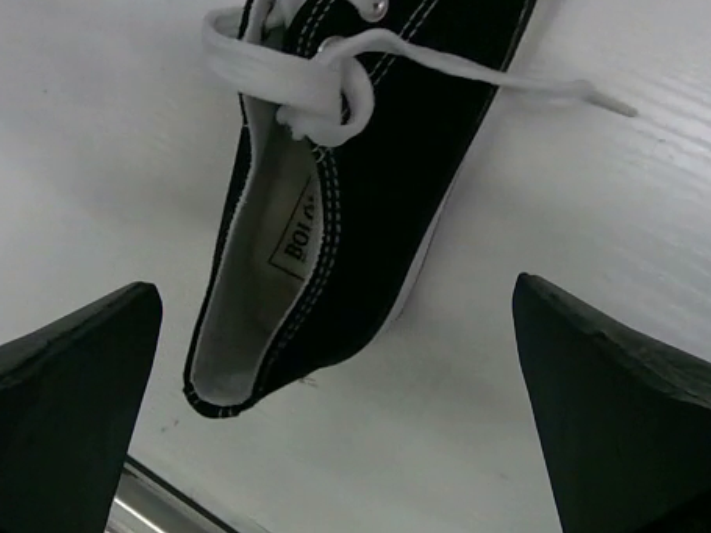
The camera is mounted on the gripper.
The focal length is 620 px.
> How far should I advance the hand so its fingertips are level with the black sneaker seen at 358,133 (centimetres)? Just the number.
3.6
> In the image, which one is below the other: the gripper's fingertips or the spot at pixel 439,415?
the spot at pixel 439,415
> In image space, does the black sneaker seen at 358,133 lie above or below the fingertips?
above
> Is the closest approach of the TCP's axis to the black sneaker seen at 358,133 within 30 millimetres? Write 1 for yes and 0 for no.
1
